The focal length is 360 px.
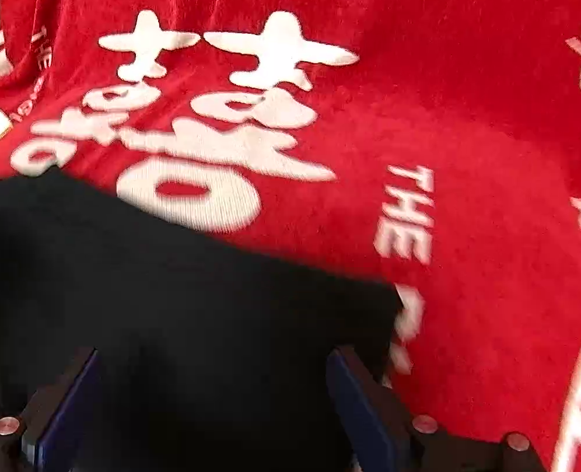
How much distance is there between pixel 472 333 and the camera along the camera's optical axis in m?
0.190

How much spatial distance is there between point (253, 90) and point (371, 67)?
13.3 cm

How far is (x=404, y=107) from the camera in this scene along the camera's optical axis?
0.355 metres

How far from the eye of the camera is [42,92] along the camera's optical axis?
47.5 centimetres

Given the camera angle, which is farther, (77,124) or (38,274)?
(77,124)

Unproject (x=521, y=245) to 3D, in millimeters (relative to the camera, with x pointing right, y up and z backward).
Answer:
(182, -4, -237)

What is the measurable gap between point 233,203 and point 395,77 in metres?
0.244

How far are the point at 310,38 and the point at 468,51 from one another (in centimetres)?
17.8

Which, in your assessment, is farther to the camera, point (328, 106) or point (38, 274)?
point (328, 106)

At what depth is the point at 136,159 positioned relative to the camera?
291 millimetres

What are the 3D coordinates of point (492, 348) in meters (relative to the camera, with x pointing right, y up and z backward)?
(0.124, -0.063, -0.183)

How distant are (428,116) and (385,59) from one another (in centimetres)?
7.6

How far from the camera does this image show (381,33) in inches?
13.18

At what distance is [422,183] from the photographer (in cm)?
27.3

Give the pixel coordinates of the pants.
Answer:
(136,304)

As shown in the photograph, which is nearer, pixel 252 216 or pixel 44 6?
pixel 252 216

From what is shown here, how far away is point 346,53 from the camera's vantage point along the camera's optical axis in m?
0.353

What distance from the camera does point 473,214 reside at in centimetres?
25.3
